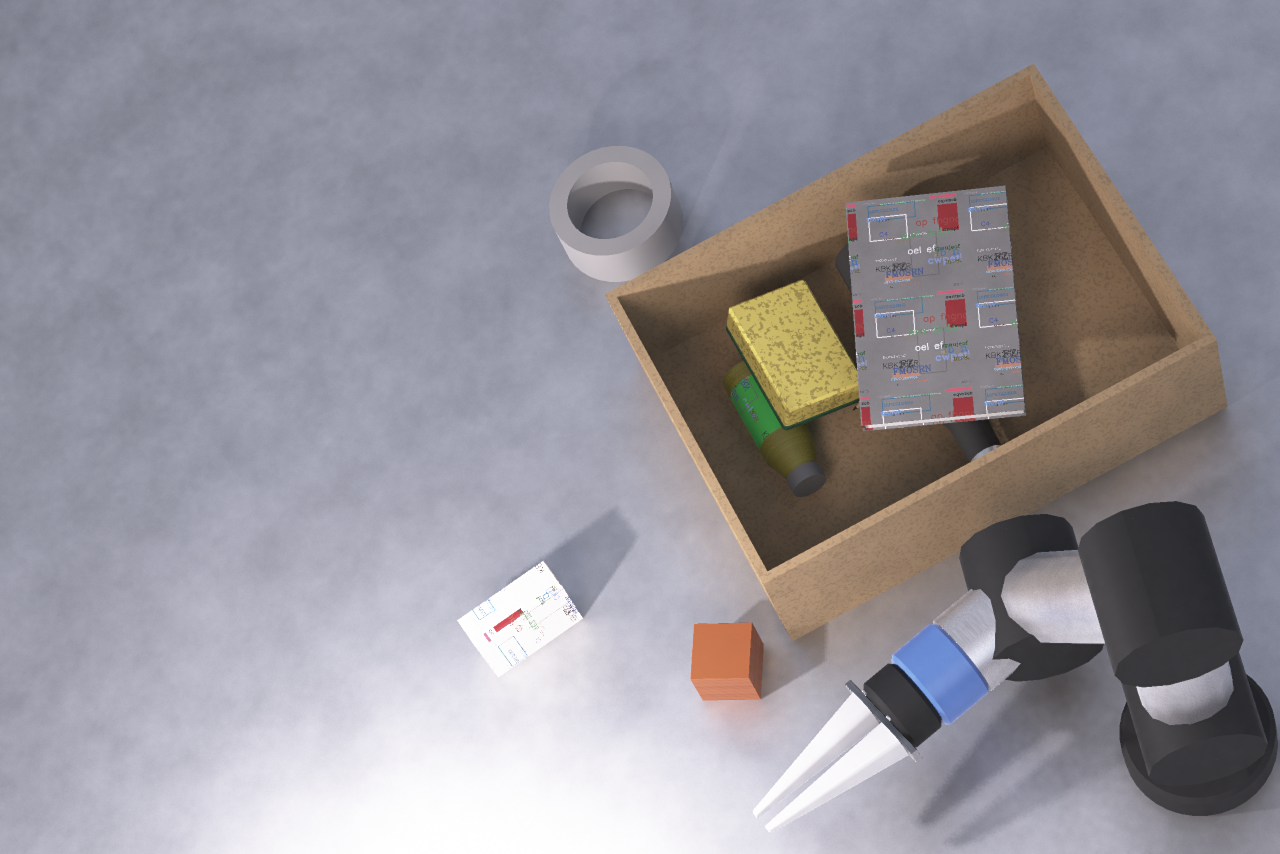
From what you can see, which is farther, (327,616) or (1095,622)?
(327,616)

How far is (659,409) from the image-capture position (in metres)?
2.757

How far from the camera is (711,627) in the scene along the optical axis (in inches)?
102.59

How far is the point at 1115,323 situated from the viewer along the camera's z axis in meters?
2.689

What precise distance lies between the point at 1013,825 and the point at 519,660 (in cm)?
43.4

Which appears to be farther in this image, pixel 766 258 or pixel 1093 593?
pixel 766 258

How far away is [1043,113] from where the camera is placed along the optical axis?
2707mm

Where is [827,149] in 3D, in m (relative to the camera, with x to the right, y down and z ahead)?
(0.163, -0.241, 2.829)

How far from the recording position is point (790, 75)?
287.0cm

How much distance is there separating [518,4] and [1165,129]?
60.9 centimetres

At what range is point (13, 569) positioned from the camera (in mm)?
2836

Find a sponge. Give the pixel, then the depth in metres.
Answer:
[793,354], 2.666 metres

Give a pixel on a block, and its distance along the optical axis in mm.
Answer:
[727, 661], 2590 mm

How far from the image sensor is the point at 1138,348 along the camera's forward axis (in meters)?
2.675

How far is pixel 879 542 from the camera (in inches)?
100.83

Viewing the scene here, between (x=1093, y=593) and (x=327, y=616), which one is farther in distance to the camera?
(x=327, y=616)

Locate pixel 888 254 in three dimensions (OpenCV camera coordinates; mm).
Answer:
(201, -140, 2639)

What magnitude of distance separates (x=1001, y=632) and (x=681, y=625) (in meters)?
0.316

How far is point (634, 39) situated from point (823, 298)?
33.0cm
